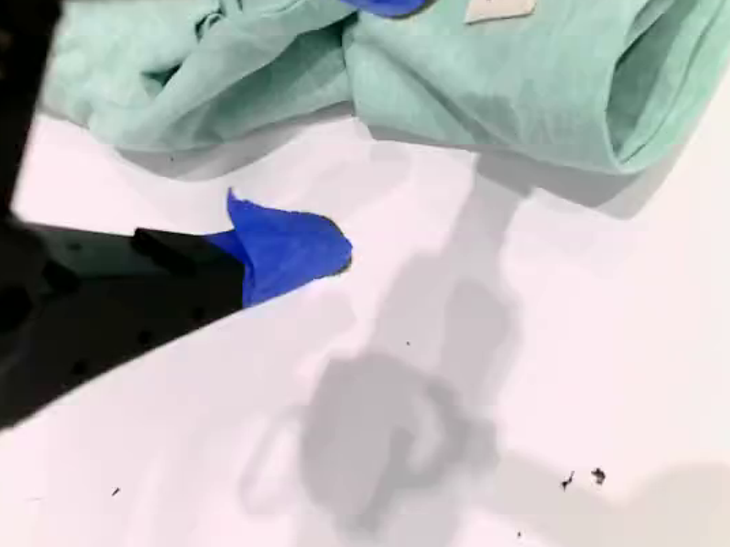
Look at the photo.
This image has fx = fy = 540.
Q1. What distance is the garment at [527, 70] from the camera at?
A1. approx. 100 millimetres

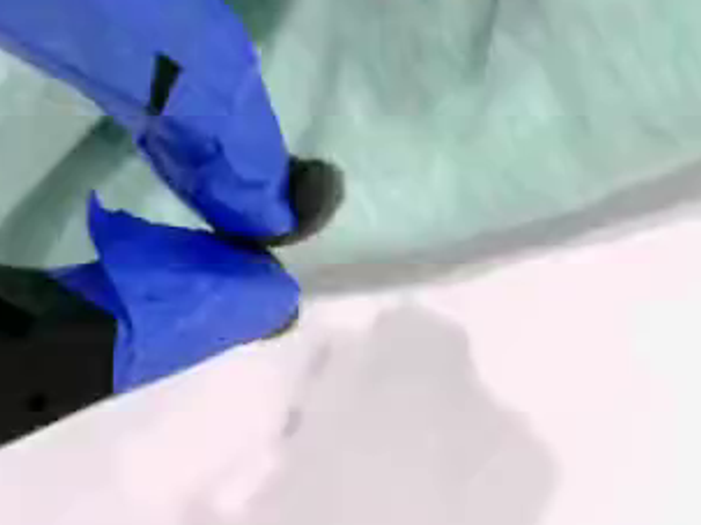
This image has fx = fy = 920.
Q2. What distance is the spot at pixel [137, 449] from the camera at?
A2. approx. 142 millimetres

